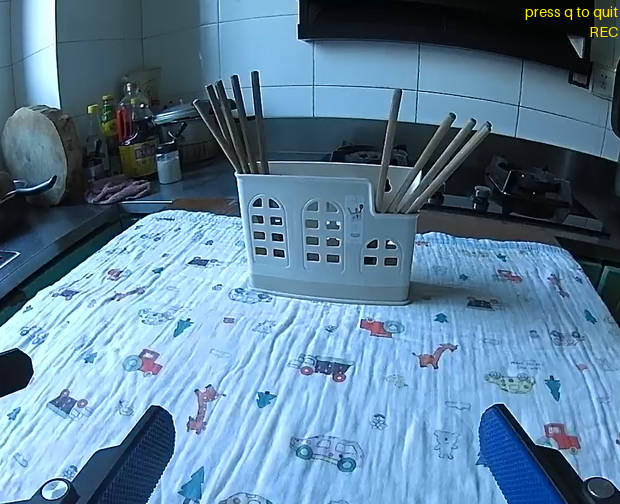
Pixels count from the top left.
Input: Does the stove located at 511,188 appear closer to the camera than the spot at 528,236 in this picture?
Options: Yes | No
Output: No
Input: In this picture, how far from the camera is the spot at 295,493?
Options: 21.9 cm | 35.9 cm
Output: 21.9 cm
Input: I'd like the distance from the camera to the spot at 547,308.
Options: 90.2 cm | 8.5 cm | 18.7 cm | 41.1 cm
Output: 41.1 cm
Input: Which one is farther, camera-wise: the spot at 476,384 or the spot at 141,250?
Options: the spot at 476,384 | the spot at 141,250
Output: the spot at 141,250
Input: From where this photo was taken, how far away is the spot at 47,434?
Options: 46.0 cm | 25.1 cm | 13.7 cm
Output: 25.1 cm
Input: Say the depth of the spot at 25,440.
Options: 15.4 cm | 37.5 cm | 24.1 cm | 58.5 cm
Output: 24.1 cm
